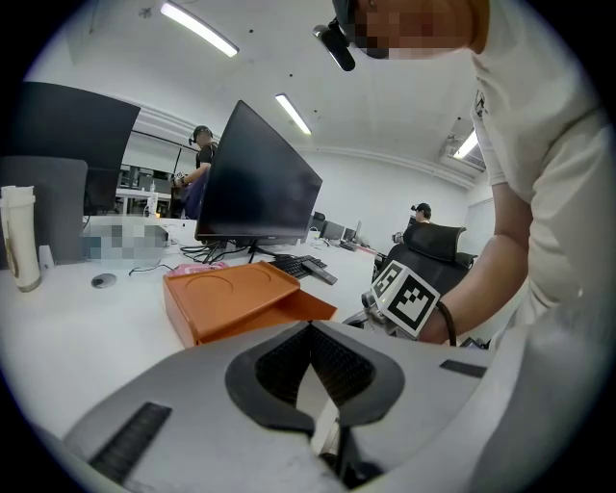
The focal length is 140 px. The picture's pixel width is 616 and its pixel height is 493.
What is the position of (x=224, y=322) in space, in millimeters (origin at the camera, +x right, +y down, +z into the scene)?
(-115, 103, 171)

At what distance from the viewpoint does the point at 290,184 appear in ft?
1.872

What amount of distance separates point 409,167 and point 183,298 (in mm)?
3931

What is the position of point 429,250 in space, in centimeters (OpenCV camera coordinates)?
(55.0, 1.7, 54.9)

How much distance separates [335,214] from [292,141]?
276.2 centimetres

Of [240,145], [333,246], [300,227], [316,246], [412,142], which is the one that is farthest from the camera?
[412,142]

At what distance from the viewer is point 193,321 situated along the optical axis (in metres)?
0.147

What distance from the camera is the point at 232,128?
0.269m

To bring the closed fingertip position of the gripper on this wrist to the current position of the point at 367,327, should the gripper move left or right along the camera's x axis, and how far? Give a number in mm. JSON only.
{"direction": "right", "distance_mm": 77}

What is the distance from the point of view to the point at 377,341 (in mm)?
66

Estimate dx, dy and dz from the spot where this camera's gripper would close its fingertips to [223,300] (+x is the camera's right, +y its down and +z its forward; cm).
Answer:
(-14.7, 3.5, 10.1)

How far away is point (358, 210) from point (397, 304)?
3.551 m

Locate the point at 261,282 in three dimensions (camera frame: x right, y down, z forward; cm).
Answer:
(-10.4, 7.8, 30.7)

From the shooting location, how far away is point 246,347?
0.207ft

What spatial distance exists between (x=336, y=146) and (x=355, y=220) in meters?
1.925

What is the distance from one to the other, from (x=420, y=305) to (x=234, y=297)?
0.920ft

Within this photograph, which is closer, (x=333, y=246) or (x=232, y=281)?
(x=232, y=281)

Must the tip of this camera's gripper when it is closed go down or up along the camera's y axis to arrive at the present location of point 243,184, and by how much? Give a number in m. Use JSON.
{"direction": "up", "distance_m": 0.233}

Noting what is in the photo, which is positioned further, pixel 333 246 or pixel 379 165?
pixel 379 165

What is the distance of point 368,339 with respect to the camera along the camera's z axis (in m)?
0.071

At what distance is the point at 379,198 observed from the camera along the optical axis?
3.169m

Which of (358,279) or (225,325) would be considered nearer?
(225,325)

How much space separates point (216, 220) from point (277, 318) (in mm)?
294

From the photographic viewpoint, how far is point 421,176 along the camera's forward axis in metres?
2.731

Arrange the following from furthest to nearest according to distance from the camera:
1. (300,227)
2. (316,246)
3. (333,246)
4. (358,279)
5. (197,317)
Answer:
(333,246)
(316,246)
(300,227)
(358,279)
(197,317)

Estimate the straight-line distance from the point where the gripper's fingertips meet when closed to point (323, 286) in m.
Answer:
0.455

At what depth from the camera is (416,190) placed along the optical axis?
9.250 ft
